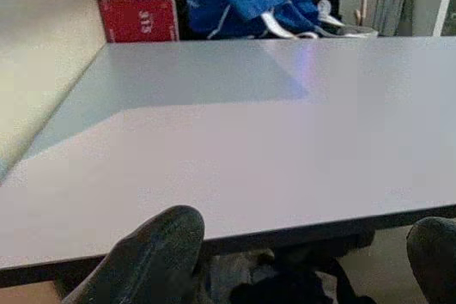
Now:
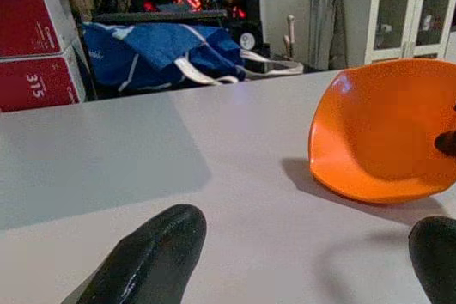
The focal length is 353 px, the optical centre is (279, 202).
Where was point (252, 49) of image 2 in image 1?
[328, 14]
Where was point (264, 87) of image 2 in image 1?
[344, 43]
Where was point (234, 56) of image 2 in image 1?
[312, 18]
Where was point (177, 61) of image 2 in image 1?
[263, 14]
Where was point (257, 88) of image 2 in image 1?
[336, 44]
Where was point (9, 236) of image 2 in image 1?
[154, 110]
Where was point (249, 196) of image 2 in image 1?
[345, 105]
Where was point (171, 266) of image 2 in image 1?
on the gripper
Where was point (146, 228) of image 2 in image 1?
on the gripper
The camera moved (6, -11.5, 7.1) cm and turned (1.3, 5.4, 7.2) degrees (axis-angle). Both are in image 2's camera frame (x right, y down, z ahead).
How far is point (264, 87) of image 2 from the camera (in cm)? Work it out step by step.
Match in image 1: (344, 43)
Lens distortion: small
Corrected for the turn = (344, 43) rotated by (-1.3, -5.4, -7.2) degrees = (290, 49)
Parallax in y = 49 - 87 = -38 px
Pixels from centre = 49 - 202 = -153 px
Depth = (focal length × move down - pixels from centre × move ahead) / parallax = (353 × (-11.5) - (-153) × 7.1) / (-38) = (-4059.5 - (-1086.3)) / (-38) = -2973.2 / (-38) = 78.2 cm
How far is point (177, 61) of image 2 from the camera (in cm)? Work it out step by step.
Match in image 1: (263, 14)
Lens distortion: small
Corrected for the turn = (263, 14) rotated by (-1.3, -5.4, -7.2) degrees = (207, 28)
Parallax in y = 28 - 61 = -33 px
Pixels from centre = 28 - 202 = -174 px
Depth = (focal length × move down - pixels from centre × move ahead) / parallax = (353 × (-11.5) - (-174) × 7.1) / (-33) = (-4059.5 - (-1235.4)) / (-33) = -2824.1 / (-33) = 85.6 cm
